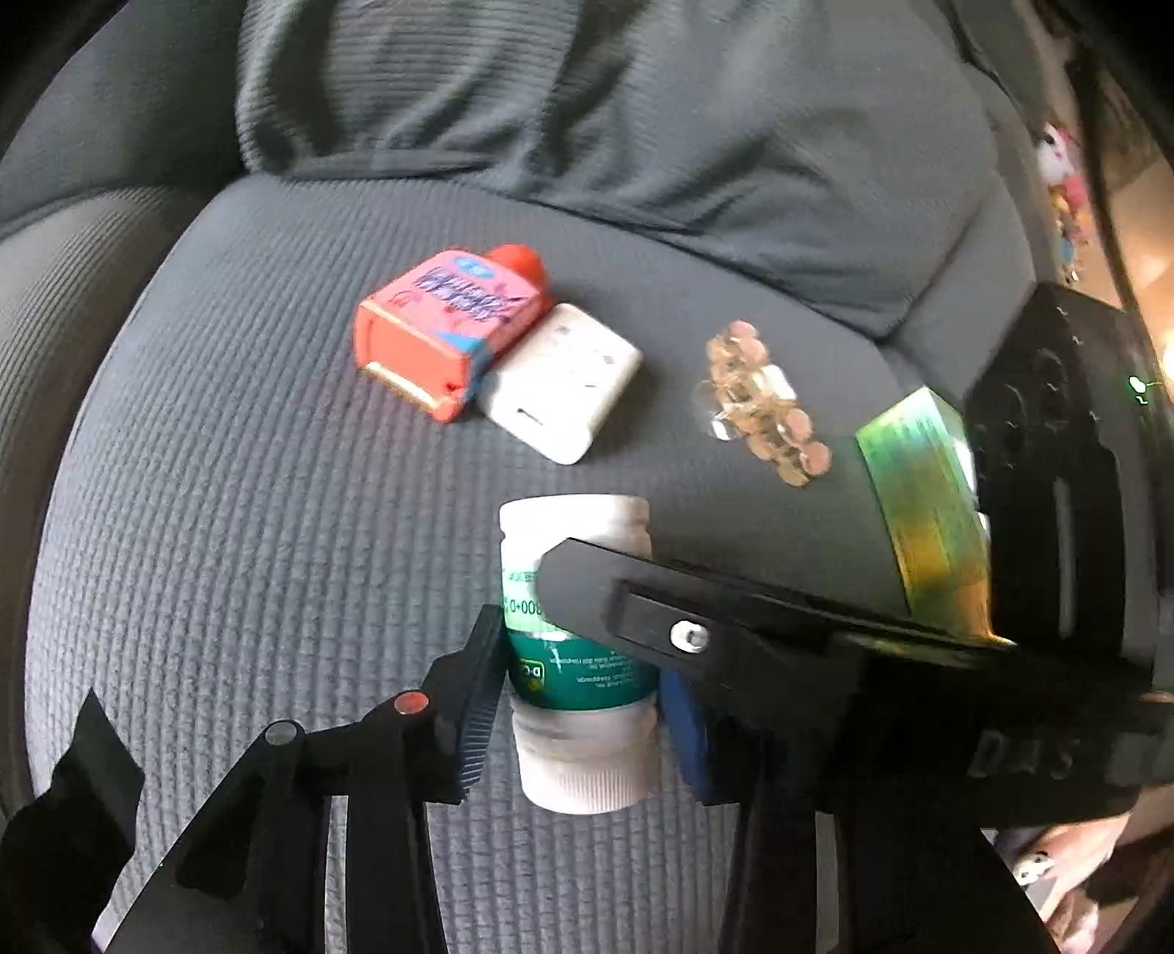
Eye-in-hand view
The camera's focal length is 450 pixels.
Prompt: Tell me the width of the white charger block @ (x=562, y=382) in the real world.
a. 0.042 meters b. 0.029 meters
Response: a

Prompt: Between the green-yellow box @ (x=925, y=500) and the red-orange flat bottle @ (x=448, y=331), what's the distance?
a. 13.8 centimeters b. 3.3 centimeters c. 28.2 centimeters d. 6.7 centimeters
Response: c

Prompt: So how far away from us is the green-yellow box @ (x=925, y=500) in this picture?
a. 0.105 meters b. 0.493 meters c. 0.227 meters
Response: c

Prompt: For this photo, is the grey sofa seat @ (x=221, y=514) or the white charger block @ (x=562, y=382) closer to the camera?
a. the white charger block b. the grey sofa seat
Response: b

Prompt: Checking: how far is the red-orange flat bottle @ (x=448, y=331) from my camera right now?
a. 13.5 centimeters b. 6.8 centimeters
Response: a

